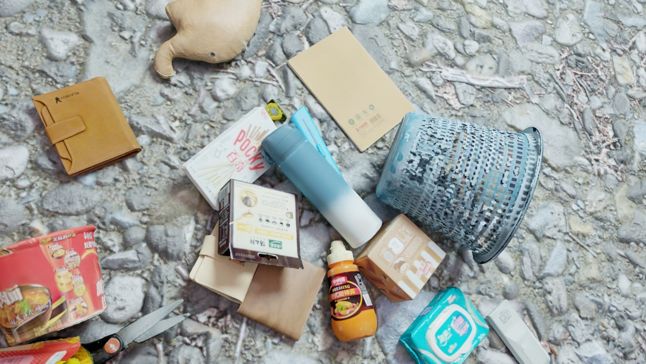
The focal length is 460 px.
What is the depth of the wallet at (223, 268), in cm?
66.9
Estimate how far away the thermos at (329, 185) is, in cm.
71.5
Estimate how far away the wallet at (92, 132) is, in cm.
67.9
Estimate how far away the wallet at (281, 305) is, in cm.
69.1
